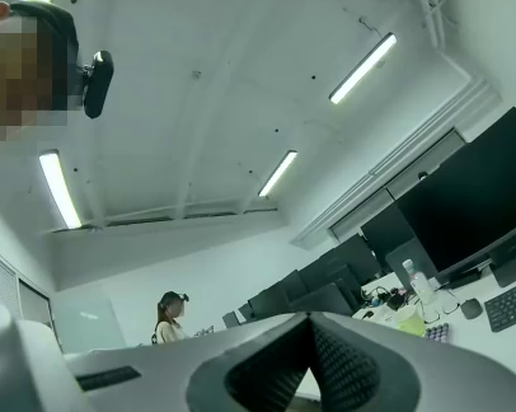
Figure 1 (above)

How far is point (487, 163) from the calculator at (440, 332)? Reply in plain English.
Roughly 0.53 m.

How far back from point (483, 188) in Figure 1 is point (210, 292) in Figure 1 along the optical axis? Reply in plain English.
2.89 m.

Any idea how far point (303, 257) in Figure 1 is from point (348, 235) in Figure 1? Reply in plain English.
My estimate is 1.24 m.

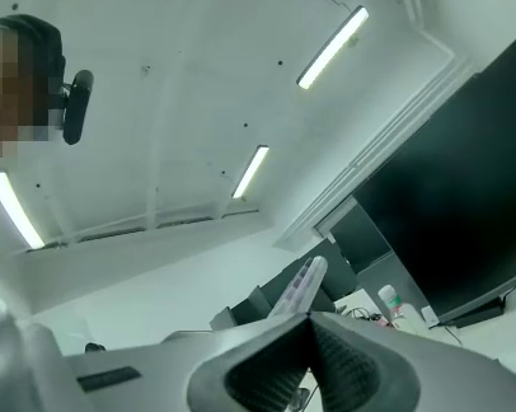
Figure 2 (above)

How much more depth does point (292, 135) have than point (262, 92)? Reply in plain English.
Approximately 0.92 m.

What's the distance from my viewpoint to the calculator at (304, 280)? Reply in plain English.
That's 0.21 m.

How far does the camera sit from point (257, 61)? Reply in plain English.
Roughly 2.14 m.

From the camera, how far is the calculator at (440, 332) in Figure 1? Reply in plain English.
Depth: 0.31 m.

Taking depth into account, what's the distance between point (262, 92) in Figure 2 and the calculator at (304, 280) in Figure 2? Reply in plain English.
About 2.90 m.

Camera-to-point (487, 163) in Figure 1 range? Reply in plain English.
Depth: 0.30 m.

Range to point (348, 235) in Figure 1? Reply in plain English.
About 3.91 m.

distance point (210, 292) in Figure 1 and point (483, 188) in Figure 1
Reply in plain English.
Close to 3.59 m.

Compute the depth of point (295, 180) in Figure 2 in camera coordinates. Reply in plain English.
The camera is 3.87 m from point (295, 180) in Figure 2.

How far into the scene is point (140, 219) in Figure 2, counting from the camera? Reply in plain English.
The camera is 3.39 m from point (140, 219) in Figure 2.

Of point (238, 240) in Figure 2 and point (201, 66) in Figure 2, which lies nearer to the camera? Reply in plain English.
The nearer one is point (201, 66) in Figure 2.

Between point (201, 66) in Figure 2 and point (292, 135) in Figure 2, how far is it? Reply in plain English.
About 2.03 m, straight-line.

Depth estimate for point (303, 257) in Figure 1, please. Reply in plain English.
Roughly 4.48 m.

